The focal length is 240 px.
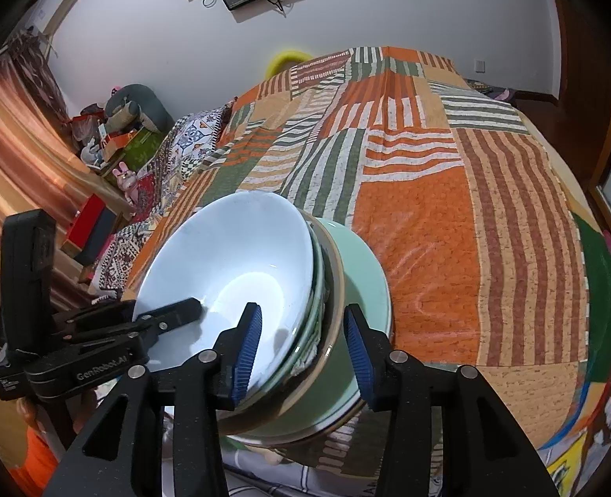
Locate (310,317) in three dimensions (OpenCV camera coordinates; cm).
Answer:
(0.2, 2.8, 9.8)

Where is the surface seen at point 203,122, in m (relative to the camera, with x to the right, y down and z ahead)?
(-0.341, -0.427, 0.691)

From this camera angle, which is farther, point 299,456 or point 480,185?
point 480,185

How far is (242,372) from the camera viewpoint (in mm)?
77

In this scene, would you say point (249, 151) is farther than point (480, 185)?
Yes

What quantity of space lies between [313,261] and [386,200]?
142 mm

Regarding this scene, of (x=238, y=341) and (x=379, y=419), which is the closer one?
(x=238, y=341)

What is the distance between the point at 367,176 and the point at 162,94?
171.7cm

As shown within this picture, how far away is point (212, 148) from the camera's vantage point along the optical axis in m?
0.676

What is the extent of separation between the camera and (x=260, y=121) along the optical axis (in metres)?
0.586

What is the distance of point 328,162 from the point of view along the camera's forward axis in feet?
0.890

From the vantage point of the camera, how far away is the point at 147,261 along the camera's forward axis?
41.4 centimetres

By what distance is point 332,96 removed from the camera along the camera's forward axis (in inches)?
17.66

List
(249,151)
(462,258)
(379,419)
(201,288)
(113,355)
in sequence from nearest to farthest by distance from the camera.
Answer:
(113,355)
(379,419)
(462,258)
(201,288)
(249,151)

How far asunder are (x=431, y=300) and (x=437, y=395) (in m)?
0.099

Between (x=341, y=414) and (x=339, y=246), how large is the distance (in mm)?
116

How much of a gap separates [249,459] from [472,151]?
39.0 cm

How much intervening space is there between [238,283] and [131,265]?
2.298 feet

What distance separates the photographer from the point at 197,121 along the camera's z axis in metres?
0.697

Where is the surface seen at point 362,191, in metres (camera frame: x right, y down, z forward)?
(0.058, -0.058, 0.241)

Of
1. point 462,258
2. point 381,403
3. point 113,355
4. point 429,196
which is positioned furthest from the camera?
point 429,196

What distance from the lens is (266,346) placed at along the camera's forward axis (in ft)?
0.454

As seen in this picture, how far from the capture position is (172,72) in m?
1.090
